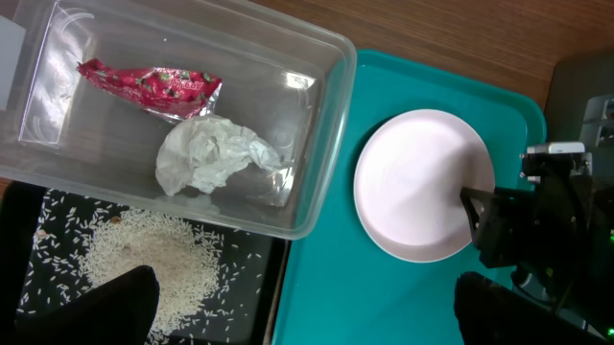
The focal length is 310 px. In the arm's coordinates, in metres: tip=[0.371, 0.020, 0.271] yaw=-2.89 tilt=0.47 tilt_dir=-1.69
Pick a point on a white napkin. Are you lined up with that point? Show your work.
White napkin: pixel (209, 149)
Where the gripper would land: (264, 197)
Error right in the image: about -0.060 m
Error up in the image: about 0.054 m
Image right, in the arm's axes = (cos(yaw), sin(yaw)) = (cos(-2.89), sin(-2.89)) = (-0.969, -0.249)
Image up, in the arm's axes = (-sin(yaw), cos(yaw)) = (0.249, -0.969)
Move = error right * image right + error up * image up = -0.060 * (-0.969, -0.249) + 0.054 * (0.249, -0.969) = (0.072, -0.037) m
Goal = tip + move = (0.371, 0.020) + (0.072, -0.037) = (0.443, -0.017) m
Distance to move = sqrt(0.072^2 + (-0.037)^2) = 0.081 m
Lined up (within 0.02 m)? 0.081 >= 0.02, so no
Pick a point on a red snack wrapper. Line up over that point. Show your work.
Red snack wrapper: pixel (174, 92)
Where the gripper would land: (264, 197)
Error right in the image: about -0.097 m
Error up in the image: about 0.113 m
Image right, in the arm's axes = (cos(yaw), sin(yaw)) = (cos(-2.89), sin(-2.89)) = (-0.969, -0.249)
Image up, in the arm's axes = (-sin(yaw), cos(yaw)) = (0.249, -0.969)
Move = error right * image right + error up * image up = -0.097 * (-0.969, -0.249) + 0.113 * (0.249, -0.969) = (0.122, -0.085) m
Goal = tip + move = (0.371, 0.020) + (0.122, -0.085) = (0.493, -0.065) m
Distance to move = sqrt(0.122^2 + (-0.085)^2) = 0.149 m
Lined up to begin with (within 0.02 m)? 0.149 >= 0.02, so no
